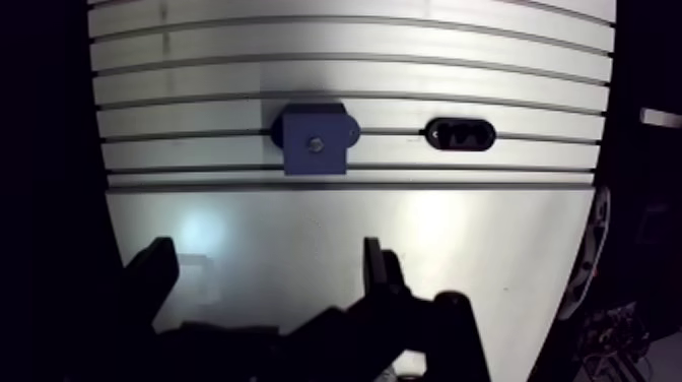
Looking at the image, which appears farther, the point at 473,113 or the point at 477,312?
the point at 477,312

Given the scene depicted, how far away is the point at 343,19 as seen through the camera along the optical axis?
0.460 m

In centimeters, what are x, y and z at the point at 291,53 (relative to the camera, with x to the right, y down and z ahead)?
(-5.8, -19.0, 47.2)

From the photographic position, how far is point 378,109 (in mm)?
506

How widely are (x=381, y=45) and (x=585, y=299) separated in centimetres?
215.8

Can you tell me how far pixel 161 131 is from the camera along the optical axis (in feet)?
1.632

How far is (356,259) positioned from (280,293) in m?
0.134

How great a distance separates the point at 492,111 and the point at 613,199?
5.568 feet

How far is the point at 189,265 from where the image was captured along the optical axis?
1.889 ft

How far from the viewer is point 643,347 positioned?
171.3cm

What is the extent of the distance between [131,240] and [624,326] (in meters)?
2.600

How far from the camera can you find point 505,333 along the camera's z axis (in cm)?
67.5

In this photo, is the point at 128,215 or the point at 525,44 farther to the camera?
the point at 128,215

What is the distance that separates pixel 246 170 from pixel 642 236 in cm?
233.7

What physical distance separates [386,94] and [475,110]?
0.425ft

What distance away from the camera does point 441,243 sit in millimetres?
583

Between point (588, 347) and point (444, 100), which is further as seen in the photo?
point (588, 347)

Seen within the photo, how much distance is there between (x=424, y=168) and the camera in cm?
54.6

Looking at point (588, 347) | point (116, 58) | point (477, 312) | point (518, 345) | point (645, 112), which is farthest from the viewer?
point (588, 347)

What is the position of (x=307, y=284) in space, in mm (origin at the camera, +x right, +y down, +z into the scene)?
(-47, 130, 601)

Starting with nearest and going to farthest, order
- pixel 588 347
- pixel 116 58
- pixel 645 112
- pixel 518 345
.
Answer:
pixel 116 58
pixel 518 345
pixel 645 112
pixel 588 347

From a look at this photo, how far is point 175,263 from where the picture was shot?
0.166 metres

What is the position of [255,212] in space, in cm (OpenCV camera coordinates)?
(-11.6, 1.6, 54.5)
